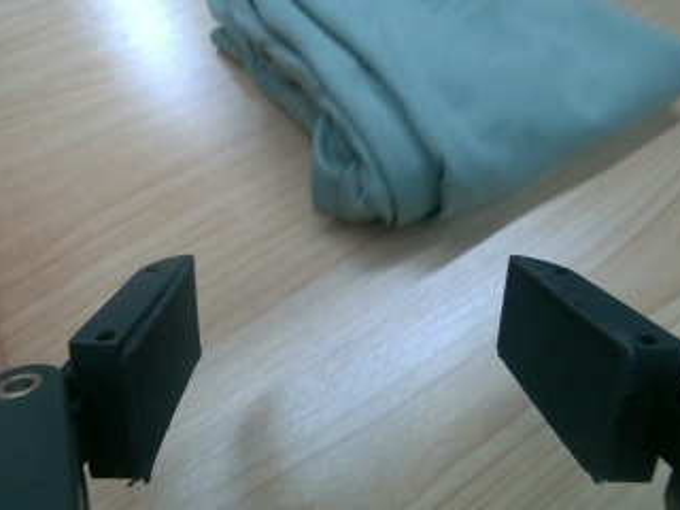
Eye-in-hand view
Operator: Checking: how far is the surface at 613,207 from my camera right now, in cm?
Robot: In this image, the depth of the surface at 613,207 is roughly 16.0 centimeters.
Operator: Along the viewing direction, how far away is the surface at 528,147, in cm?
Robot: Along the camera's viewing axis, the surface at 528,147 is 14.8 centimeters out.
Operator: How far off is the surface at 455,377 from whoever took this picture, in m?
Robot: The depth of the surface at 455,377 is 0.129 meters.
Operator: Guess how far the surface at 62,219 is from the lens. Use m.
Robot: The surface at 62,219 is at a depth of 0.171 meters.
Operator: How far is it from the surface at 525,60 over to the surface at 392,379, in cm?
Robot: The 3D distance between the surface at 525,60 and the surface at 392,379 comes to 11.7 centimeters.
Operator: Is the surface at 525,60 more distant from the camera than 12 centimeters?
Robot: Yes
